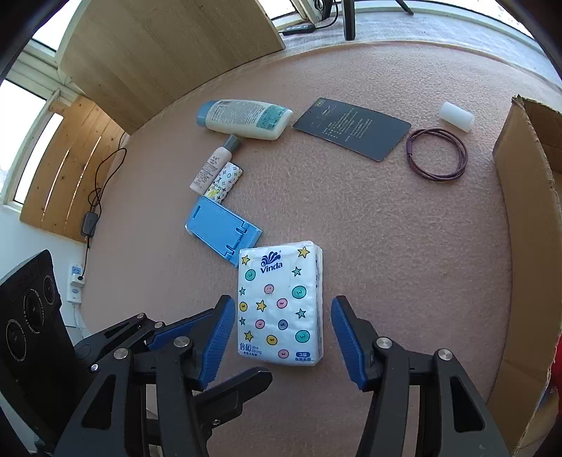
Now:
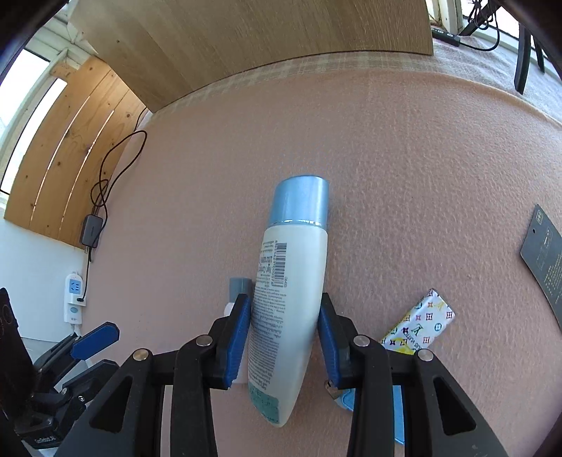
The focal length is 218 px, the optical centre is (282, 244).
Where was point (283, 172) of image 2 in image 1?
[186, 145]
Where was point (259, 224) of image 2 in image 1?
[174, 171]
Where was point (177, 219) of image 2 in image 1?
[142, 187]
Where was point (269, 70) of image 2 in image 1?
[193, 93]
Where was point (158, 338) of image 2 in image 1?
[126, 258]
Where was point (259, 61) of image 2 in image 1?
[188, 88]
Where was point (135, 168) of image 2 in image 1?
[119, 173]
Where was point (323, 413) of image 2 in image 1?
[190, 250]
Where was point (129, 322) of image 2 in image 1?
[112, 263]
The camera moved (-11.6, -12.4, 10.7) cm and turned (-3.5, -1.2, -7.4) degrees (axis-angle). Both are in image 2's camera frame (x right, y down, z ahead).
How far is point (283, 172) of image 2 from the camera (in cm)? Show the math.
Match in image 1: (186, 145)
Lens distortion: too large to triangulate
Depth by eye ≈ 16.1 cm
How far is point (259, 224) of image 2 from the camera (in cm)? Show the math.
Match in image 1: (174, 171)
Lens distortion: too large to triangulate
Depth by eye ≈ 15.9 cm
